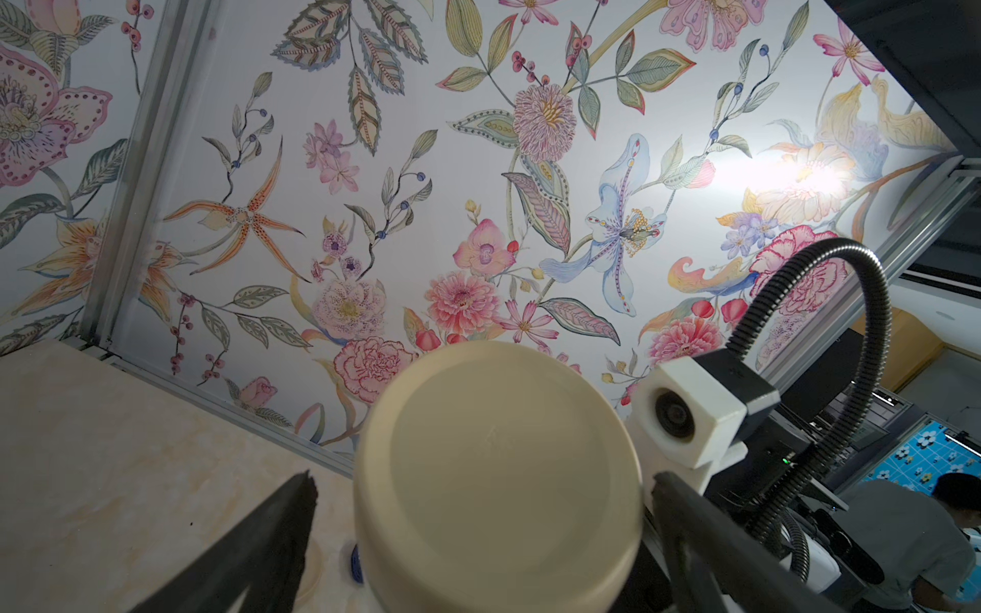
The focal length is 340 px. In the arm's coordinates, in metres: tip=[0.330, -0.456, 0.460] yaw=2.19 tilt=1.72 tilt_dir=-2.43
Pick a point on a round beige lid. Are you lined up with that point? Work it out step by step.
Round beige lid: pixel (498, 471)
Where the gripper would land if lowered vertically: (486, 493)
Offset right in the picture: about -0.002 m
Offset up in the picture: about -0.002 m
Picture right, in the arm's axes = (cos(yaw), sin(yaw)) = (cos(2.19), sin(2.19)) = (-0.580, 0.814)
Picture up, in the arm's axes = (-sin(yaw), cos(yaw)) = (-0.814, -0.580)
Move = offset right * picture right + offset up * picture up = -0.002 * (-0.580, 0.814) + (-0.002) * (-0.814, -0.580) = (0.003, 0.000) m
Goal = tip + move = (0.330, -0.456) + (0.003, 0.000) = (0.333, -0.456) m
Distance to move = sqrt(0.003^2 + 0.000^2) = 0.003 m
Lined up (within 0.02 m)? 0.003 < 0.02, so yes
